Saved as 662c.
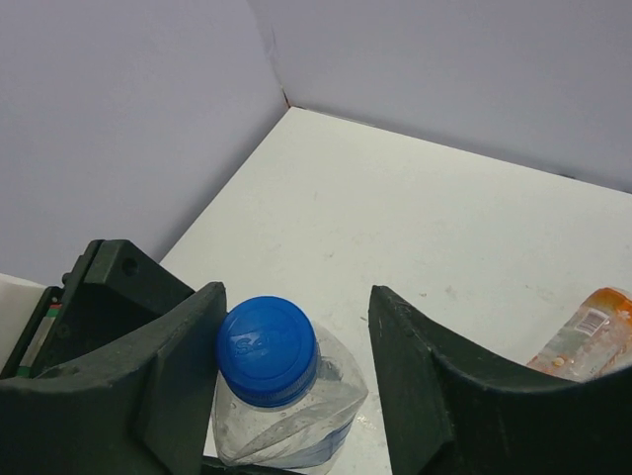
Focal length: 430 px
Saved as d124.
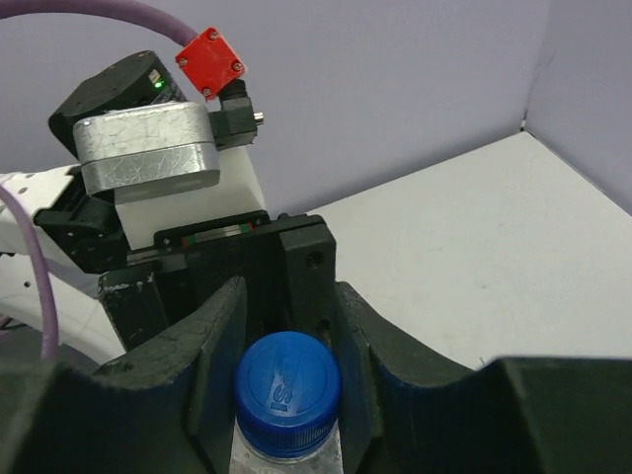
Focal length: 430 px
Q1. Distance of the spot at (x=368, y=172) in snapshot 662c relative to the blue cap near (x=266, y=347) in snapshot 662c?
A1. Estimated: 26.9 inches.

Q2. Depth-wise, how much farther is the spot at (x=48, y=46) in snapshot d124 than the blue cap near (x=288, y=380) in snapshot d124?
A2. My estimate is 15.9 inches.

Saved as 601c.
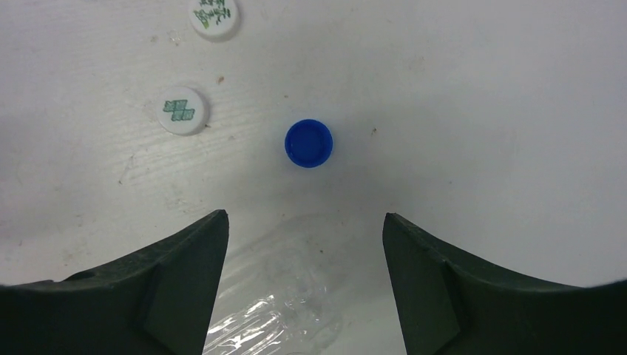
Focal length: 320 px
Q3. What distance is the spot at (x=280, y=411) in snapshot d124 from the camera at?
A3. Close to 4.1 inches.

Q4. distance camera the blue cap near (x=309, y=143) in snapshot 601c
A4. It's about 8.1 inches away.

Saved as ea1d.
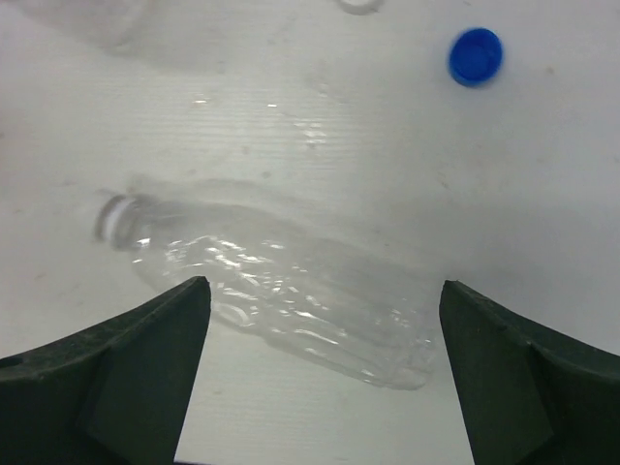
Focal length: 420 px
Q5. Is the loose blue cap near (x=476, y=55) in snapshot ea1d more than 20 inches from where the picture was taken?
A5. No.

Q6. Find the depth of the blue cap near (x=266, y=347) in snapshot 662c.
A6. Its depth is about 4.8 inches.

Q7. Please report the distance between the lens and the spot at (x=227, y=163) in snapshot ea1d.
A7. Its depth is about 10.6 inches.

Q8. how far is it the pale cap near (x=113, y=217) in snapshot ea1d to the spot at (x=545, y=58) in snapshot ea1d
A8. About 11.3 inches.

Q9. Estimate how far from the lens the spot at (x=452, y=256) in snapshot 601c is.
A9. It's about 3.6 inches away.

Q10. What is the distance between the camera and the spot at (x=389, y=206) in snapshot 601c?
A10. Its depth is about 8.9 inches.

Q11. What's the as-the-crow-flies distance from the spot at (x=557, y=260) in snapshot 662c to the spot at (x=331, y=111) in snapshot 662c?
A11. Around 20.1 inches, point to point.

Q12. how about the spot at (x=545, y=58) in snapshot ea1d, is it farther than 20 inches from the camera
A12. No.

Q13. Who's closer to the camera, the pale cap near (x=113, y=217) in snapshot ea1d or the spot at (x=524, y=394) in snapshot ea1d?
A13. That would be the spot at (x=524, y=394) in snapshot ea1d.

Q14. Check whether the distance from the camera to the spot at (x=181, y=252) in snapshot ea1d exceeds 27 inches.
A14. No.

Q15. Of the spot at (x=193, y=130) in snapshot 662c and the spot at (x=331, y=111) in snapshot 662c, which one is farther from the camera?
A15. The spot at (x=331, y=111) in snapshot 662c lies farther out.

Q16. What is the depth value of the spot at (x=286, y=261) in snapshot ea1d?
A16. 10.8 inches or so.

